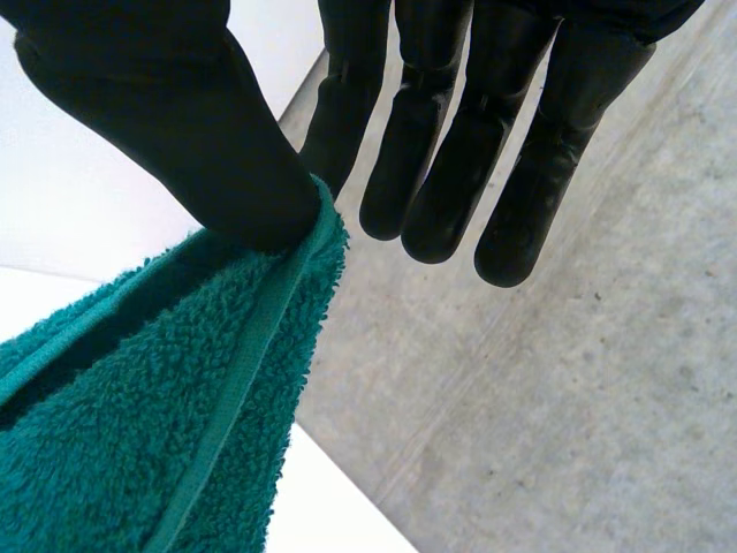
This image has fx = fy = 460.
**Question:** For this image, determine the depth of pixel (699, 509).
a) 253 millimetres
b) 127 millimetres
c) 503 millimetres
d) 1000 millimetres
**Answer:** c

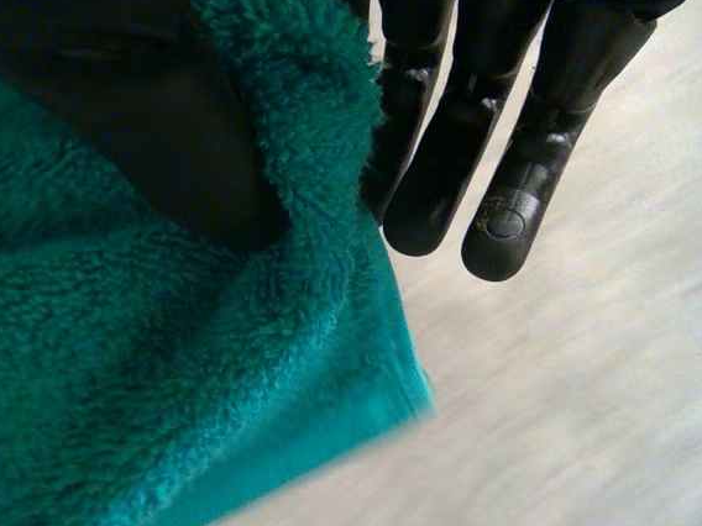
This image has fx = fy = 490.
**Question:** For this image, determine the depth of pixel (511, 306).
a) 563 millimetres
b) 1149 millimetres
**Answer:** a

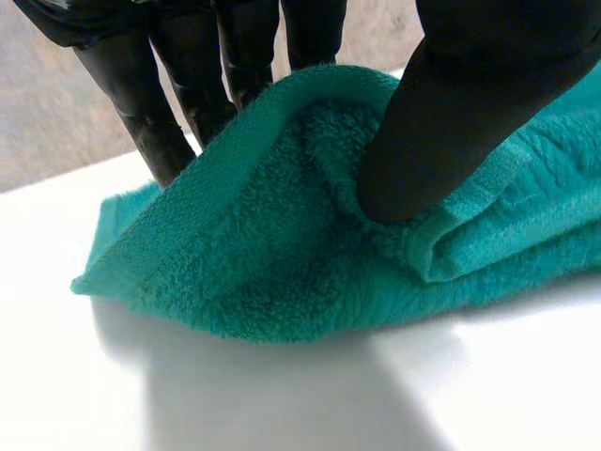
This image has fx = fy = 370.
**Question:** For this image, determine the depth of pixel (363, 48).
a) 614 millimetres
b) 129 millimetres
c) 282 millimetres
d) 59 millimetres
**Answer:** a

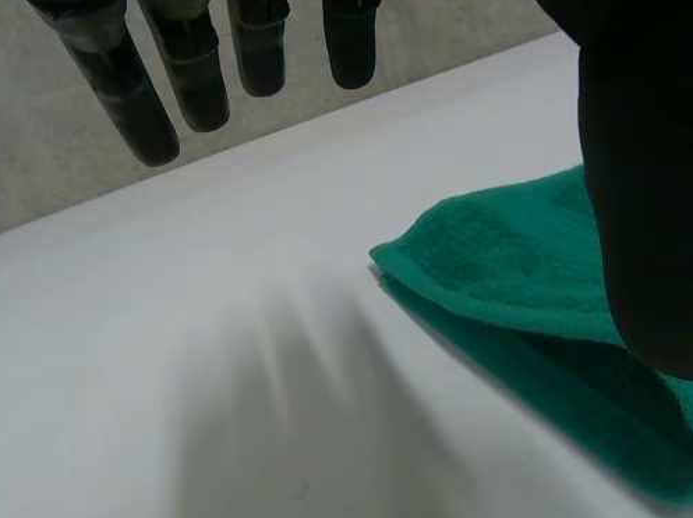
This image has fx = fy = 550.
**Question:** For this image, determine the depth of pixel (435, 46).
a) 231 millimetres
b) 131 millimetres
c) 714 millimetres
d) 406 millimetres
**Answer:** c

